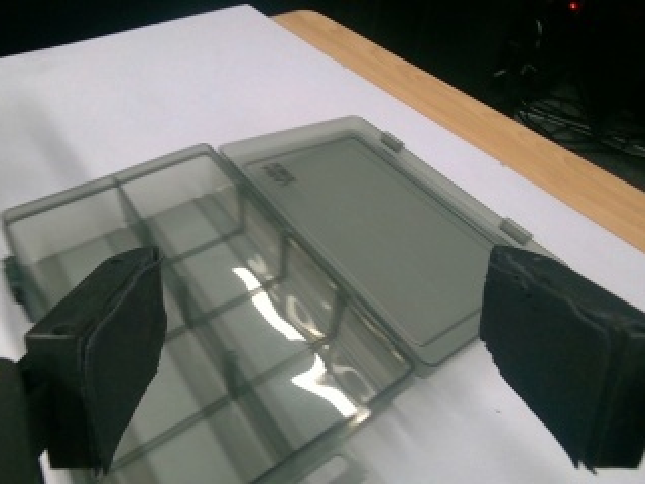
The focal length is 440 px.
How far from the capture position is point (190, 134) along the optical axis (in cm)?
36.3

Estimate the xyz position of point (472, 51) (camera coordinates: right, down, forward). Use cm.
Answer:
(49.1, -62.9, 149.0)

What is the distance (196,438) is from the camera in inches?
7.82

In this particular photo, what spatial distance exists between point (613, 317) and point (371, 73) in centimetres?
47.6

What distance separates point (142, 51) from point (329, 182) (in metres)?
0.284

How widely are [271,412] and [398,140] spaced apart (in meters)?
0.242

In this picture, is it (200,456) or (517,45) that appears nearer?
(200,456)

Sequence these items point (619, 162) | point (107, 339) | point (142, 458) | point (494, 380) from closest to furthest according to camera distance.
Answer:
point (107, 339), point (142, 458), point (494, 380), point (619, 162)

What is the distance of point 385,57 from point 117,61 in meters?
0.305

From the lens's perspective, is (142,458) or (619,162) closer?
(142,458)

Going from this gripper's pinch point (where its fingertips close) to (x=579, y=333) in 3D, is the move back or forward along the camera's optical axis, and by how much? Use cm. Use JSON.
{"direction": "back", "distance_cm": 4.4}

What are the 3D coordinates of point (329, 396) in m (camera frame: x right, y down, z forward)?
(0.003, 0.077, 0.220)

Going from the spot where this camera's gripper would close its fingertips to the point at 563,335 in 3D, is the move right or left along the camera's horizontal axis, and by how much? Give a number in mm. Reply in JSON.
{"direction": "right", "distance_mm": 39}

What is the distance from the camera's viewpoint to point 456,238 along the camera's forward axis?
305 millimetres

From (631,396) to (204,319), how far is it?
0.210 metres

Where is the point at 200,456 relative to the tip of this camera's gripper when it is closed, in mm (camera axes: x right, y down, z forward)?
(-54, 91, 81)

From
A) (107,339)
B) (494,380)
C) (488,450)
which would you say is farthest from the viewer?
(494,380)

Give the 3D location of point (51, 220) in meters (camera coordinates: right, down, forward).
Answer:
(-0.162, -0.013, 0.247)

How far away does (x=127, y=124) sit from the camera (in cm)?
36.4

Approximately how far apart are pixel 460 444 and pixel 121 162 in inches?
11.67

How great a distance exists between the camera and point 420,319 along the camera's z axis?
0.847 ft

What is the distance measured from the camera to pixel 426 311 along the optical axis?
262 millimetres

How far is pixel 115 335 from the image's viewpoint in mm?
69

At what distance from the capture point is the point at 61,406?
0.060 meters

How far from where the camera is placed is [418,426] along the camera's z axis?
0.712ft

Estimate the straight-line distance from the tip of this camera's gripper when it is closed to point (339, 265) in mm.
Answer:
167

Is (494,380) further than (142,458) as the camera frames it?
Yes
